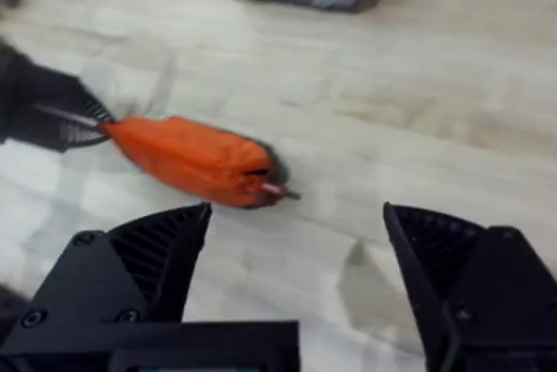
How wide must the gripper open to fit around the orange fabric near (197, 156)? Use cm. Return JSON.
=> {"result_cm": 8.0}
At what distance from the camera does the orange fabric near (197, 156) appear? Use cm. Return JSON.
=> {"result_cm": 41.4}
How big is the orange fabric near (197, 156) along its longest side? Use cm. Return JSON.
=> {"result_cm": 19.9}
